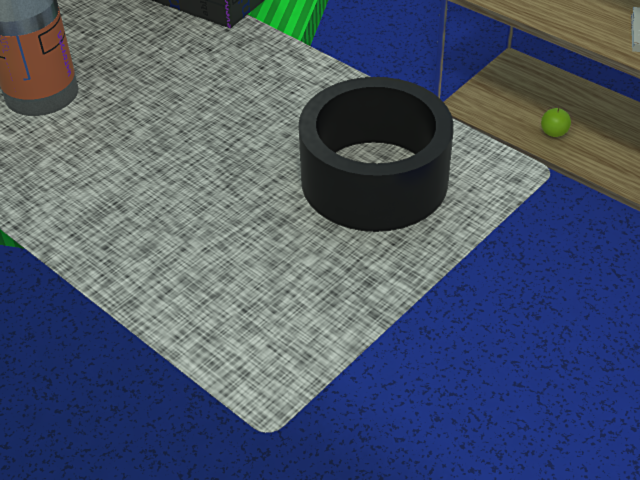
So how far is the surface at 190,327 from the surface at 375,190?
Approximately 5.4 in.

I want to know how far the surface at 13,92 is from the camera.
Approximately 27.4 in.

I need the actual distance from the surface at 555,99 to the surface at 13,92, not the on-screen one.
Approximately 66.3 in.

